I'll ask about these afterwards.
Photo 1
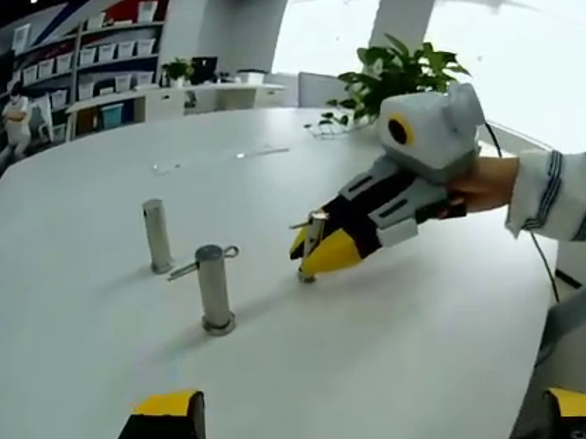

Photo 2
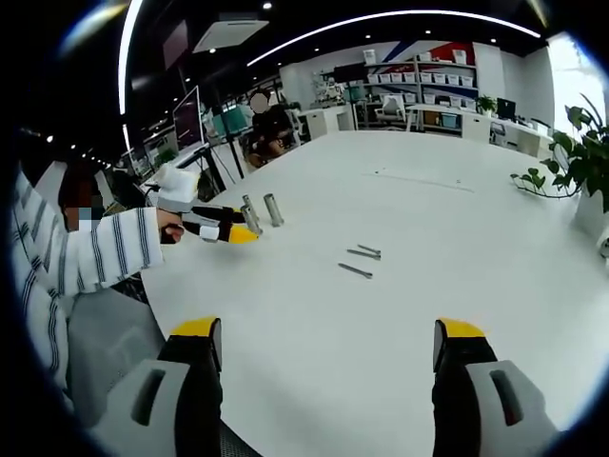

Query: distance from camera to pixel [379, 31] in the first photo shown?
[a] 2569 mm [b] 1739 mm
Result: [a]
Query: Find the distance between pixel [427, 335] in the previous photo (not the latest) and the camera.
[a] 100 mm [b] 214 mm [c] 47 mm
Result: [b]
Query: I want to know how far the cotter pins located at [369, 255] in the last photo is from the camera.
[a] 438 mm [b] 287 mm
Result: [b]
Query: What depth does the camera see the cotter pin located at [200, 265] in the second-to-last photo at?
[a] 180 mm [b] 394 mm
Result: [a]
